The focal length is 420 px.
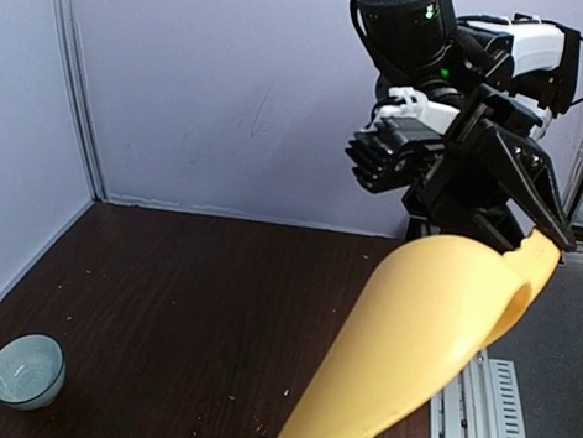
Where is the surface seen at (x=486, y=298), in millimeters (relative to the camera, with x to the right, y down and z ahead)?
(54, 21, 104)

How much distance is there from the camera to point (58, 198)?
785mm

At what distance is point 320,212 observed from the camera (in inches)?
32.94

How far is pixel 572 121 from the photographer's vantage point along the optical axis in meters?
0.626

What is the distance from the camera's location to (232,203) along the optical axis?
2.851 feet

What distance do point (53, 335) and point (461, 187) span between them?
585mm

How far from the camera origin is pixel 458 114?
239 mm

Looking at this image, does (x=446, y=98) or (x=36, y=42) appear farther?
(x=36, y=42)

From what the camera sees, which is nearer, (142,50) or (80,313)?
(80,313)

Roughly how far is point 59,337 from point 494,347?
649 millimetres

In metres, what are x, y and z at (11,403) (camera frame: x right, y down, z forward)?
(-0.332, 0.212, 0.381)

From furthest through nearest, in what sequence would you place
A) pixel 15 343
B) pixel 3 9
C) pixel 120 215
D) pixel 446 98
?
pixel 120 215, pixel 3 9, pixel 15 343, pixel 446 98

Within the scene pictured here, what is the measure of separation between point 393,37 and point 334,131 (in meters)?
0.489

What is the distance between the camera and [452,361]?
0.295 feet

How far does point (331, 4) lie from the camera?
630 mm

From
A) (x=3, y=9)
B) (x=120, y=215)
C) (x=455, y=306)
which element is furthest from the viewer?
(x=120, y=215)

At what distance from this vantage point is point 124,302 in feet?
1.999

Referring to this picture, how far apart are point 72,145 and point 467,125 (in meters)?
0.827

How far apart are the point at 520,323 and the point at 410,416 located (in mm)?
262

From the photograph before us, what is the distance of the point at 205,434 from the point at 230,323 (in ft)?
0.598

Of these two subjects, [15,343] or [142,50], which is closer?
[15,343]

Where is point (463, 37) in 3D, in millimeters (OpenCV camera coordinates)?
(134, -144, 289)

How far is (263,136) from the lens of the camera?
78.0 cm
